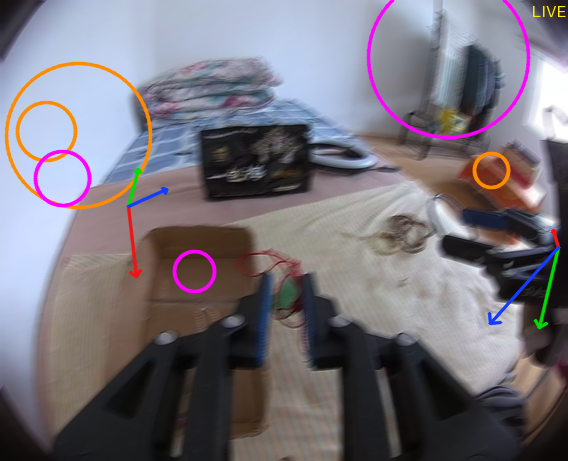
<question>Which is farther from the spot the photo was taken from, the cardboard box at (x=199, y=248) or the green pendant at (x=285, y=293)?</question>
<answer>the cardboard box</answer>
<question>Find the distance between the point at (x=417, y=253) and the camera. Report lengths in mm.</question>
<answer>349 millimeters</answer>
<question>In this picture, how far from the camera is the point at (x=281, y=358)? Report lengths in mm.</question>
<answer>225 millimeters</answer>
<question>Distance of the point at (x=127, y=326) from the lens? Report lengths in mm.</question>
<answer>195 millimeters</answer>
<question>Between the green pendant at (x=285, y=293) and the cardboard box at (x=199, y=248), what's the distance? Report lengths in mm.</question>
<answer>231 millimeters</answer>
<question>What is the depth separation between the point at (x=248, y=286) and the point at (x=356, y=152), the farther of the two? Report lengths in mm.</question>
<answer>372 millimeters</answer>
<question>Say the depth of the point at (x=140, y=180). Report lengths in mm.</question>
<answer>496 millimeters</answer>
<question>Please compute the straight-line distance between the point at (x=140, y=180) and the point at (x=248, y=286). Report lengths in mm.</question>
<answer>450 millimeters</answer>
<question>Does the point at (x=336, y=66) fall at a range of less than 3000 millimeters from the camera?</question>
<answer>yes</answer>
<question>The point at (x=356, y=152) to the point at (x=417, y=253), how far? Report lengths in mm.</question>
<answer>426 millimeters</answer>
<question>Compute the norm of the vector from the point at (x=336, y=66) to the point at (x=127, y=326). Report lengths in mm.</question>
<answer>1941 millimeters</answer>
